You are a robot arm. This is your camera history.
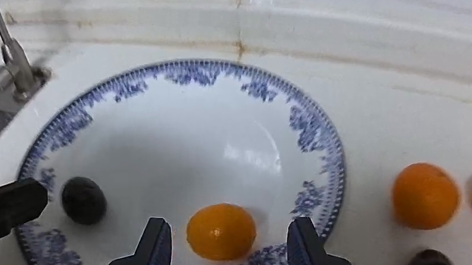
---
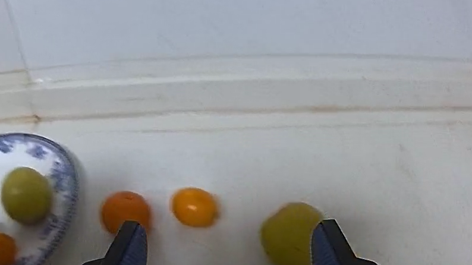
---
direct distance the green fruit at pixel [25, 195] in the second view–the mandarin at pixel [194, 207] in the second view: 13.9 cm.
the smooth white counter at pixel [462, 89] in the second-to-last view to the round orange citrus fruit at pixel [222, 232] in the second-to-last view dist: 24.5 cm.
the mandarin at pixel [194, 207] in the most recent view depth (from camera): 26.7 cm.
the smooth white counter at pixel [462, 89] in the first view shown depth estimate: 27.3 cm.
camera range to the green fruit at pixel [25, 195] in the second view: 26.2 cm.
